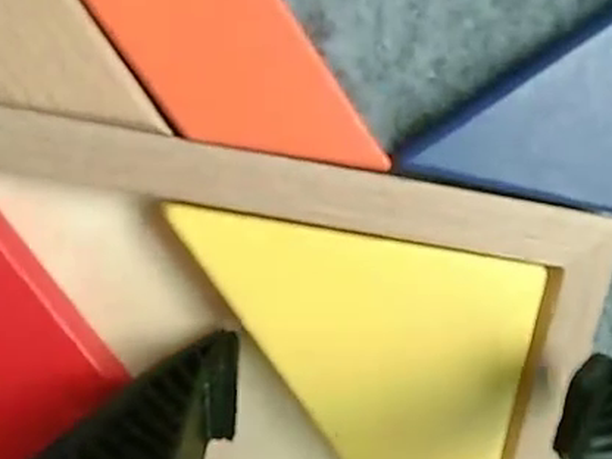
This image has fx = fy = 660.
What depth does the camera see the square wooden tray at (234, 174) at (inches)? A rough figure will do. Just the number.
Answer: 4
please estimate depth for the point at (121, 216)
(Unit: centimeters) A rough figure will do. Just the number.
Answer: 11
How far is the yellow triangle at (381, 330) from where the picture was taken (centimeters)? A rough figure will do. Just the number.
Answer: 12
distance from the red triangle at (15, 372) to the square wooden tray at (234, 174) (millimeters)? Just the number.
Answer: 50
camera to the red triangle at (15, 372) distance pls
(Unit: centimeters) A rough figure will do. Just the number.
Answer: 11
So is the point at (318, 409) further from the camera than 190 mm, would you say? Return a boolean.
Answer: false
